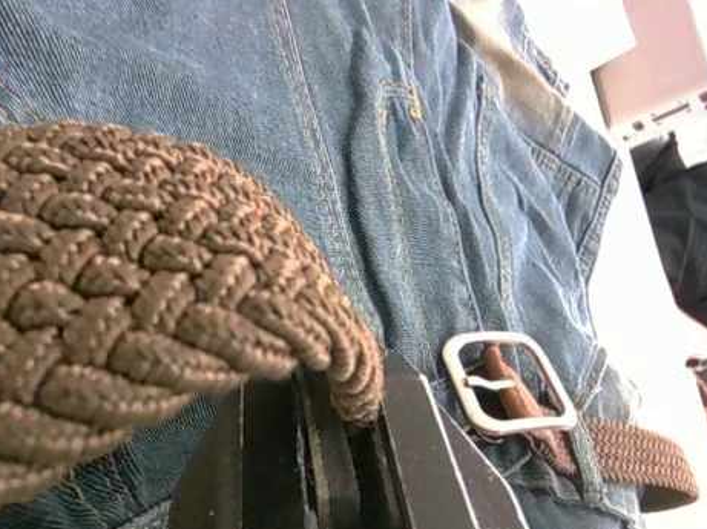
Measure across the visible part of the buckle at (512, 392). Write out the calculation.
Physical span ≈ 4.5 cm
Edge pixels: (487, 331), (529, 433)
Span in pixels = √((529 − 487)² + (433 − 331)²) = 110 px
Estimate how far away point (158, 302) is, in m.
0.06
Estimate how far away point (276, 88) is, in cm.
21.4
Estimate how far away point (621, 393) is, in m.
0.34
